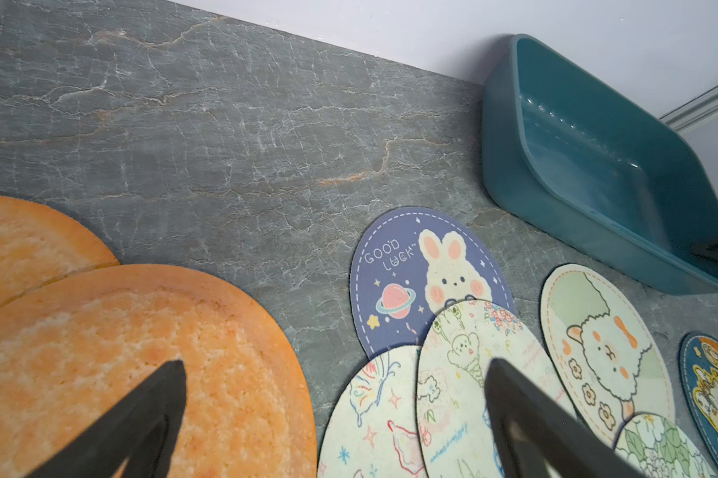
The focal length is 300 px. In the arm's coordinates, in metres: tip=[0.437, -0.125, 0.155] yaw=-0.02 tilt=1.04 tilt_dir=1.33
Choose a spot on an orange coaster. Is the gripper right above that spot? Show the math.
Orange coaster: pixel (46, 363)
Where the gripper would land: (258, 388)
Error right in the image ≈ -0.120 m
Error up in the image ≈ 0.011 m
Image right, in the arm's axes = (cos(yaw), sin(yaw)) = (cos(-0.02), sin(-0.02)) = (1.000, -0.020)
Image up, in the arm's axes = (-sin(yaw), cos(yaw)) = (0.020, 1.000)
Move = error right × image right + error up × image up = -0.120 × (1.000, -0.020) + 0.011 × (0.020, 1.000) = (-0.120, 0.013) m
Goal = tip + move = (0.437, -0.125) + (-0.120, 0.013) = (0.317, -0.112) m
Length of the move = √((-0.120)² + 0.013²) = 0.121 m
Lined up (within 0.02 m)? 0.121 ≥ 0.02, so no
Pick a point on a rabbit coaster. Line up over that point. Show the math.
Rabbit coaster: pixel (421, 265)
Where the gripper would land: (258, 388)
Error right in the image ≈ 0.143 m
Error up in the image ≈ 0.096 m
Image right, in the arm's axes = (cos(yaw), sin(yaw)) = (cos(-0.02), sin(-0.02)) = (1.000, -0.020)
Image up, in the arm's axes = (-sin(yaw), cos(yaw)) = (0.020, 1.000)
Move = error right × image right + error up × image up = 0.143 × (1.000, -0.020) + 0.096 × (0.020, 1.000) = (0.145, 0.093) m
Goal = tip + move = (0.437, -0.125) + (0.145, 0.093) = (0.582, -0.032) m
Length of the move = √(0.145² + 0.093²) = 0.172 m
Lined up to begin with (within 0.02 m)? 0.172 ≥ 0.02, so no
